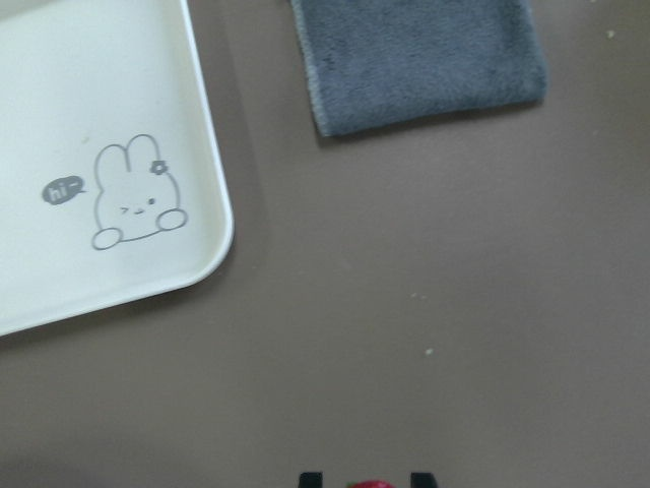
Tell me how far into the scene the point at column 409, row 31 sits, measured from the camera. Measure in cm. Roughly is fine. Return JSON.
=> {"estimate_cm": 26}
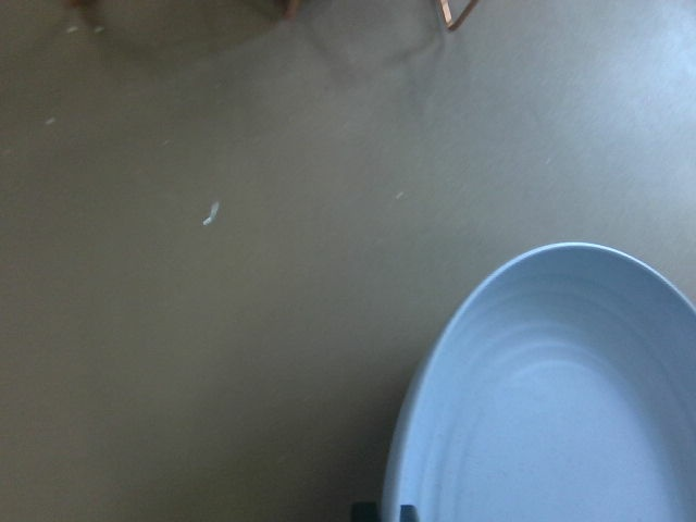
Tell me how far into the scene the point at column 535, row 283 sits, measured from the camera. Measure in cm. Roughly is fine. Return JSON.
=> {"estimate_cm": 21}
